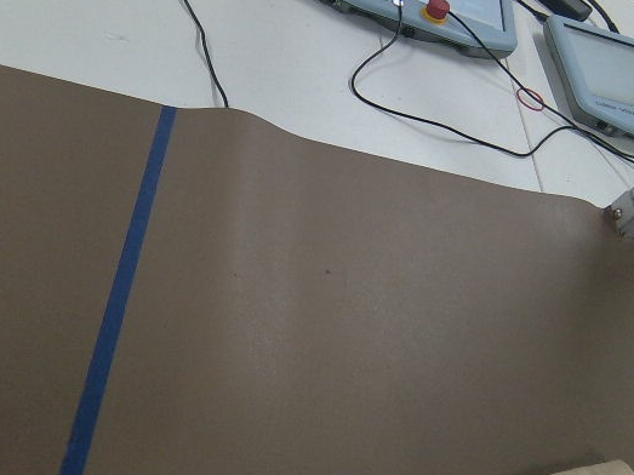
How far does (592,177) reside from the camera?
2.284 feet

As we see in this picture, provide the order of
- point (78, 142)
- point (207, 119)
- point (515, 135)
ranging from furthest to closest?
point (515, 135)
point (207, 119)
point (78, 142)

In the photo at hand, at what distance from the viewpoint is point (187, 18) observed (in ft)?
2.100

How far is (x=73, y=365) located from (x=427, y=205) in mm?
267

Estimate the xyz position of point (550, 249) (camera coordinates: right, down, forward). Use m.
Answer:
(0.181, 0.009, 0.437)

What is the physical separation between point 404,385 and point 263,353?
86mm

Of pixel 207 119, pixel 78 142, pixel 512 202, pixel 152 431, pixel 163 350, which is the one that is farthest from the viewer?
pixel 512 202

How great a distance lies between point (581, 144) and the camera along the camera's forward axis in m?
0.730

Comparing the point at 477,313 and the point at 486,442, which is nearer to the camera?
the point at 486,442

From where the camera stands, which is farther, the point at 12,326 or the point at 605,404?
the point at 605,404

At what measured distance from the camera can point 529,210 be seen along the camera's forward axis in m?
0.456

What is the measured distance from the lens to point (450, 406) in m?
0.332

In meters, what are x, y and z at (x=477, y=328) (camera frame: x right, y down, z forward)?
(0.106, 0.060, 0.371)

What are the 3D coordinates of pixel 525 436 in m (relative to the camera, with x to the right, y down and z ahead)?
(0.125, 0.119, 0.335)

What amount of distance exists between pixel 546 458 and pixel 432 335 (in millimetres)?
97

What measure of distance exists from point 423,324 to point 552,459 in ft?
0.356

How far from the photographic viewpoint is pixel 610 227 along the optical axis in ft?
1.534

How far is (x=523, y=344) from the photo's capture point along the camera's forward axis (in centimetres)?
37.4

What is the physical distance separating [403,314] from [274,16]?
473mm

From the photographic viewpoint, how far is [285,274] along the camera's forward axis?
13.86 inches

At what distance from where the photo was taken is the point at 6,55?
1.735 ft

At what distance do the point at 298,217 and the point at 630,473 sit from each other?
25.7 centimetres
